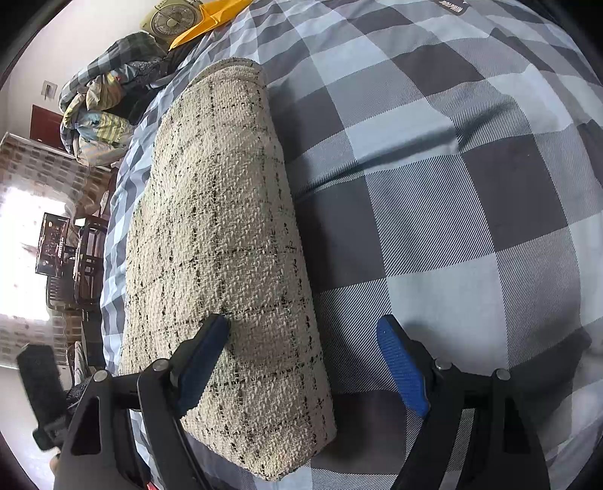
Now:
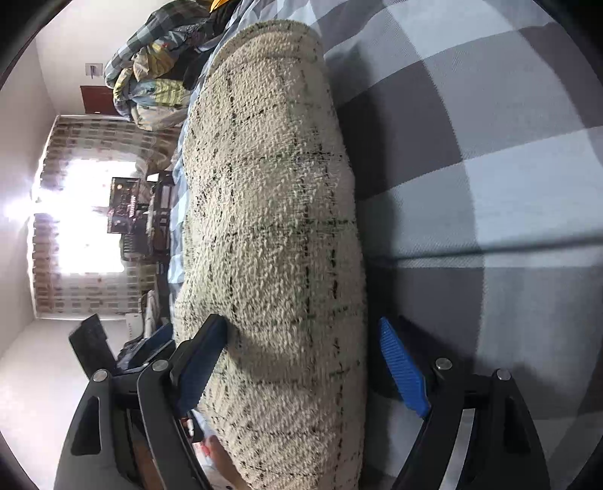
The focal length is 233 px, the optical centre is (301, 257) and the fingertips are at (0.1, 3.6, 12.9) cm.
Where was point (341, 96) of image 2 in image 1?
[275, 111]
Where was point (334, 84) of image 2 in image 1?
[271, 104]
